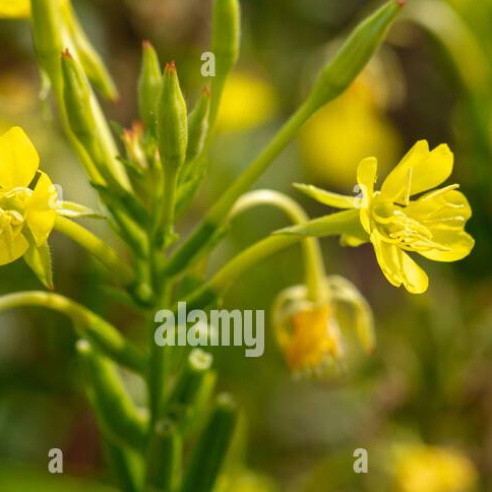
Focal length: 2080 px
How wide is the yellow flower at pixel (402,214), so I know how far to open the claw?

2.8 cm

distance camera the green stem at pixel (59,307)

35.2 cm

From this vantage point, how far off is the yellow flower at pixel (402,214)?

34.1 cm

